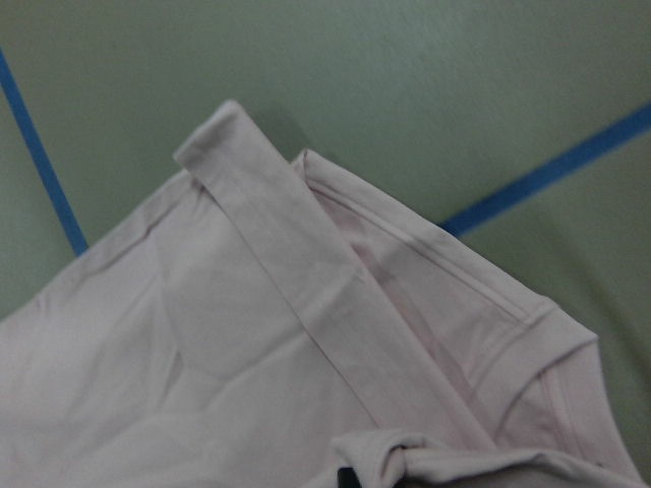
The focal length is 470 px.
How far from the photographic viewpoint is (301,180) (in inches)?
9.10

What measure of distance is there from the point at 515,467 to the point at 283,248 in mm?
136

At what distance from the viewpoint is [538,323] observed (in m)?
0.207

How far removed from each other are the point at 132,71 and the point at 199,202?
3.56 inches

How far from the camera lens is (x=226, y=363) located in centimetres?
24.1

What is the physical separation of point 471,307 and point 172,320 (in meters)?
0.153

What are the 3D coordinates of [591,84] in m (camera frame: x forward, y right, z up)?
(0.211, 0.119, 0.071)

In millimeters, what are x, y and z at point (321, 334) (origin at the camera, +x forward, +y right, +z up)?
(227, -2, -45)

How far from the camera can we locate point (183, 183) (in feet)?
0.833

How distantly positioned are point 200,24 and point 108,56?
6.1cm

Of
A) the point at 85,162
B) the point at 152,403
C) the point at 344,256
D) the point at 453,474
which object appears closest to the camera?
the point at 453,474

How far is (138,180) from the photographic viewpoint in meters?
0.263

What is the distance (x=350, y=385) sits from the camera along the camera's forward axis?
0.223 meters

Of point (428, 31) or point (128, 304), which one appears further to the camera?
point (128, 304)

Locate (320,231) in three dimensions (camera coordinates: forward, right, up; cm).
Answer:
(22.8, -0.3, 0.5)

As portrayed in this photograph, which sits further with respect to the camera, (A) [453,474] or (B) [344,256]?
(B) [344,256]

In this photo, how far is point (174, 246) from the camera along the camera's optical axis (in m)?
0.254

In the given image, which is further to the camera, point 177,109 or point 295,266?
point 177,109

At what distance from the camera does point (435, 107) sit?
227mm

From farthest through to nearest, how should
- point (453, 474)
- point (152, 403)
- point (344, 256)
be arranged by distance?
1. point (152, 403)
2. point (344, 256)
3. point (453, 474)

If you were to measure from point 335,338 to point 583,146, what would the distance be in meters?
0.143

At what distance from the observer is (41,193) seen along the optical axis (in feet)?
0.920

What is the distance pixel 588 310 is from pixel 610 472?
66 millimetres
